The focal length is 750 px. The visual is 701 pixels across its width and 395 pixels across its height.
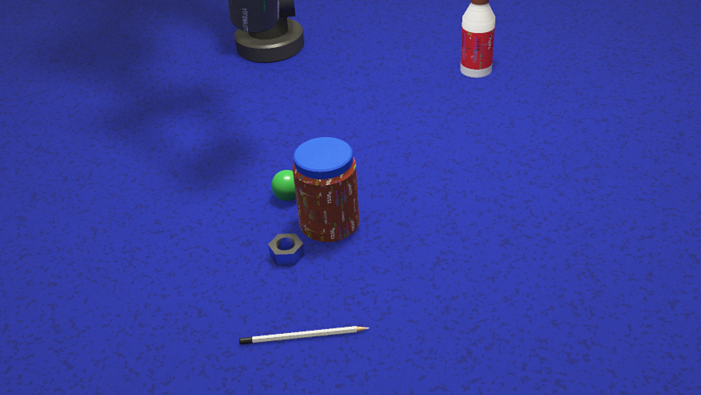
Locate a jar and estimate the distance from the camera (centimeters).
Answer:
(326,189), 91.1 centimeters

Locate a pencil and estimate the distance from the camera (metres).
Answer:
[300,335], 0.844 metres

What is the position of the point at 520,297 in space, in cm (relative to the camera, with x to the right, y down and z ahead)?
(19.9, 11.7, 87.8)

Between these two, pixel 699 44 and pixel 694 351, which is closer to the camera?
pixel 694 351

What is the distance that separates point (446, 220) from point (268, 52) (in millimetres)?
534

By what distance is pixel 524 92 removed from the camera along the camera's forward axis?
48.60 inches

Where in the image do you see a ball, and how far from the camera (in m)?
[284, 186], 1.016 m

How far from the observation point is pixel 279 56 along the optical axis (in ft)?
4.457

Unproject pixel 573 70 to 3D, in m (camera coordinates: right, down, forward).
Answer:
(0.381, -0.216, 1.281)

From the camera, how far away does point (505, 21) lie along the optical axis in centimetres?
144.3

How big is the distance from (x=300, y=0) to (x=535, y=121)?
639 mm

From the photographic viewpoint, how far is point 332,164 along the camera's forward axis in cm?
90.6

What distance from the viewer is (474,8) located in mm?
1220

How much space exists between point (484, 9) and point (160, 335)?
728 millimetres

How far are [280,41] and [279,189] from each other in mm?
428

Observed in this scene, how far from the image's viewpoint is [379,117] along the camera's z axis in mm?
1201

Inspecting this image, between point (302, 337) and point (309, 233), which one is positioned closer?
point (302, 337)

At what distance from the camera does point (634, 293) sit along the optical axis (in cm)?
87.3

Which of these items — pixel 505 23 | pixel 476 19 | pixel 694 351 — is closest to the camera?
pixel 694 351

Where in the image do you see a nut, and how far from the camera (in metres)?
(286,255), 0.930 metres

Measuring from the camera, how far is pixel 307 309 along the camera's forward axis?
0.882 metres
